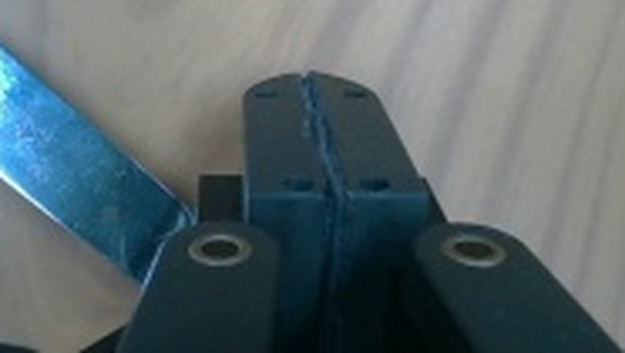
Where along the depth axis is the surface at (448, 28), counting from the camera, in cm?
11.6
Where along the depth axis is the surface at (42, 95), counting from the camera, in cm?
10.5
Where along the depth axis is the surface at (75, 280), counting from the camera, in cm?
10.7
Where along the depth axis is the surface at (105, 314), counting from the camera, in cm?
10.8
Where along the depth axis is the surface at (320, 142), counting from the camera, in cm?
8.9
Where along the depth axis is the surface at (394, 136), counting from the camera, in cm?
9.1
